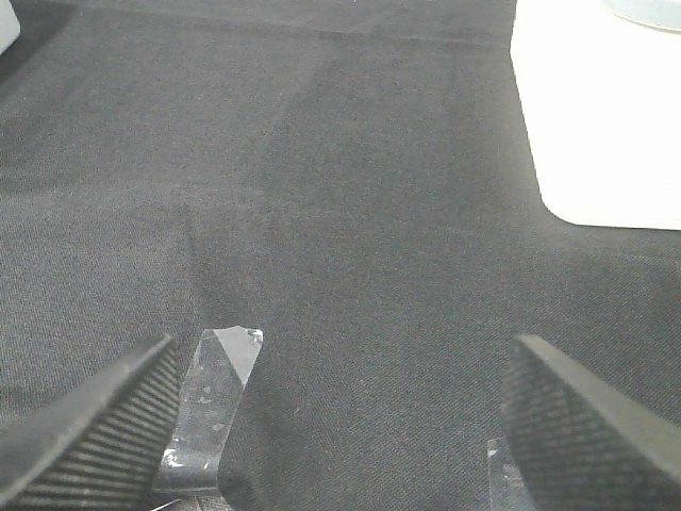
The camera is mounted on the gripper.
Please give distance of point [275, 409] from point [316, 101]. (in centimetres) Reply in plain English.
Just about 31.9 cm.
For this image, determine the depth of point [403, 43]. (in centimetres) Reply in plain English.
About 61.6 cm from the camera.
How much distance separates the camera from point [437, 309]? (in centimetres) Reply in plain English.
That's 38.3 cm.
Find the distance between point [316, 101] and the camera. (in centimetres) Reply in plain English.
Roughly 53.9 cm.
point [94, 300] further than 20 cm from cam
Yep
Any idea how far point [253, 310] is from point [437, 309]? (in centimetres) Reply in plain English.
Approximately 13.2 cm.
